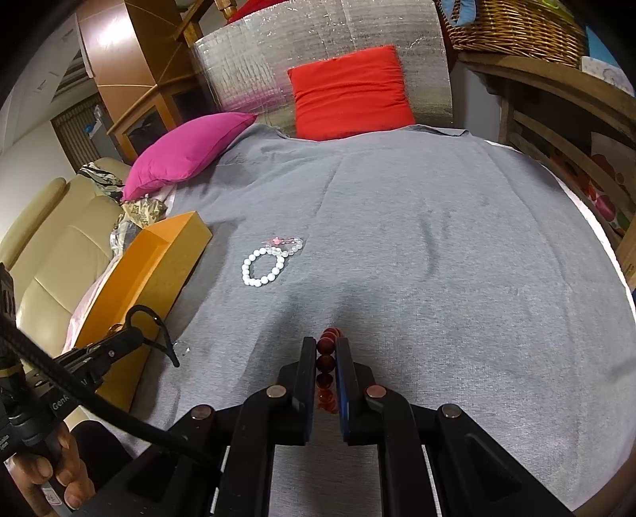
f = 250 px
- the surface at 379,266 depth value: 26.2 centimetres
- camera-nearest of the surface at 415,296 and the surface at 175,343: The surface at 415,296
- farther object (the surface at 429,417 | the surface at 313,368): The surface at 313,368
